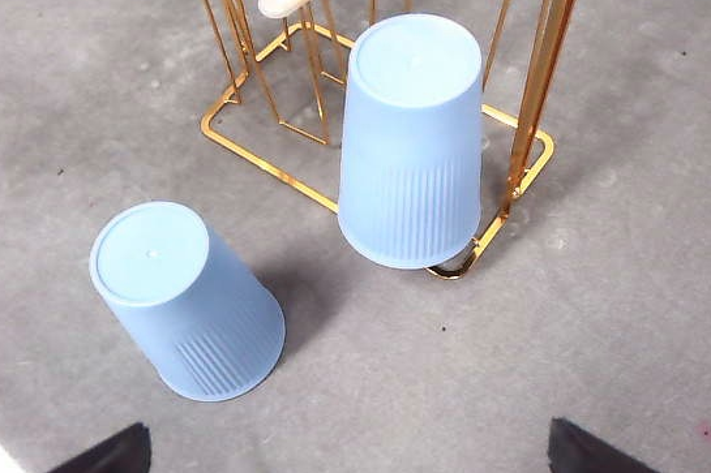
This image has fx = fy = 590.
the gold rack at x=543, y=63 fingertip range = 8.7 inches
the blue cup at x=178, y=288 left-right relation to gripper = left
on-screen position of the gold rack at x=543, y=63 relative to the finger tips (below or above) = above
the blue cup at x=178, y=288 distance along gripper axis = 5.5 inches
